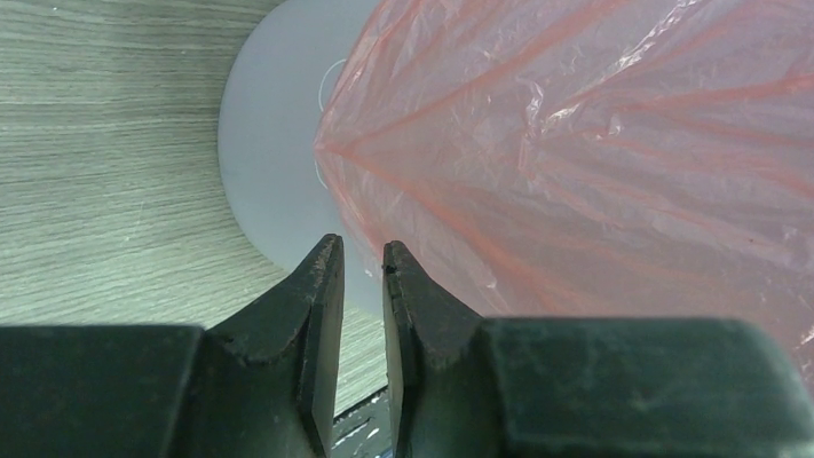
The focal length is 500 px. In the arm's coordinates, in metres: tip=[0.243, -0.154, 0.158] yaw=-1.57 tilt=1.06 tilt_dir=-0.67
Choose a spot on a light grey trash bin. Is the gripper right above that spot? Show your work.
Light grey trash bin: at (275, 149)
Where the gripper would land: (148, 199)
Offset right in the picture ~ 0.033 m
Offset up in the picture ~ 0.026 m
Picture right, in the arm's axes = (cos(yaw), sin(yaw)) = (cos(-1.57), sin(-1.57)) = (0.001, -1.000)
Picture up, in the arm's axes = (-sin(yaw), cos(yaw)) = (1.000, 0.001)
Move = offset right * picture right + offset up * picture up = 0.033 * (0.001, -1.000) + 0.026 * (1.000, 0.001) = (0.026, -0.033) m
Target = tip + move = (0.243, -0.154) + (0.026, -0.033) = (0.269, -0.187) m
Length of the move = sqrt(0.026**2 + (-0.033)**2) = 0.042 m
Lined up (within 0.02 m)? 0.042 >= 0.02, so no
